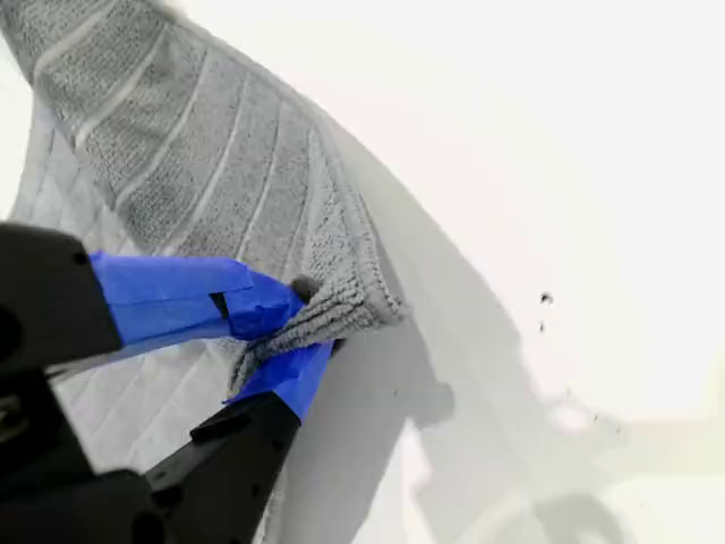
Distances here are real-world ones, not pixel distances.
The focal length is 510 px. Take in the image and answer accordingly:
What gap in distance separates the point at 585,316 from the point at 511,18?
9.0 cm

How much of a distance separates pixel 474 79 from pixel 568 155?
0.037m

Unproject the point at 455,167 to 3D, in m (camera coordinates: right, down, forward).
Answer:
(0.029, -0.034, 0.167)

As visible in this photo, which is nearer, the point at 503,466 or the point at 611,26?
the point at 611,26

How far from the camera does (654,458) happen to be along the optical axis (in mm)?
150

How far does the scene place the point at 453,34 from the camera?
159mm

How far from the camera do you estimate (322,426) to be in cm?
21.1

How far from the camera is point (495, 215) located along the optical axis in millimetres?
163

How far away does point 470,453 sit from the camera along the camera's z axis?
181 mm

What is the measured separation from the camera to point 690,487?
0.480ft

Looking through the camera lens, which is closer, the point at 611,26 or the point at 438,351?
the point at 611,26

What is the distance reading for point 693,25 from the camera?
128 millimetres

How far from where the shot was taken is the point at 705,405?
0.141 meters

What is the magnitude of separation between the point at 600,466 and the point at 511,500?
0.034 meters

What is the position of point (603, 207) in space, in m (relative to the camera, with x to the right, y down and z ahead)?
(0.067, -0.018, 0.147)

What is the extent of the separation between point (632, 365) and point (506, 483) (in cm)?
5.9

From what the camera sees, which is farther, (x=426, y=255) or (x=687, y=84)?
(x=426, y=255)

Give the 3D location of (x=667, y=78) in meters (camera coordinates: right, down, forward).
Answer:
(0.078, -0.050, 0.133)

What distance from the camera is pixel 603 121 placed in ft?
0.468

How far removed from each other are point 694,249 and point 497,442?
0.086 meters

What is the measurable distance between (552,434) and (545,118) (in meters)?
0.098
